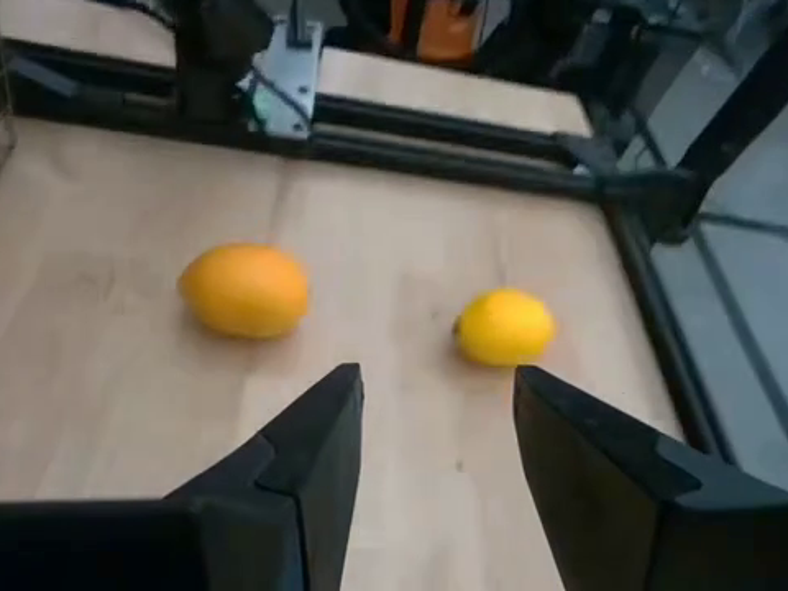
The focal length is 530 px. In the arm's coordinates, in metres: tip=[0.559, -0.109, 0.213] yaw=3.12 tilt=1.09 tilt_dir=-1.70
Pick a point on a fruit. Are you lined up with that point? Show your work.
Fruit: pixel (247, 291)
Where the gripper would land if lowered straight down: below the image
Offset right in the image ~ -0.065 m
Offset up in the image ~ 0.148 m
Image right, in the arm's axes = (cos(yaw), sin(yaw)) = (cos(3.12), sin(3.12)) = (-1.000, 0.022)
Image up, in the arm's axes = (-sin(yaw), cos(yaw)) = (-0.022, -1.000)
Move = offset right * image right + offset up * image up = -0.065 * (-1.000, 0.022) + 0.148 * (-0.022, -1.000) = (0.062, -0.149) m
New position = tip + move = (0.559, -0.109) + (0.062, -0.149) = (0.621, -0.258) m
Distance to move = sqrt(0.062**2 + (-0.149)**2) = 0.161 m
Lined up (within 0.02 m)? 0.161 >= 0.02, so no
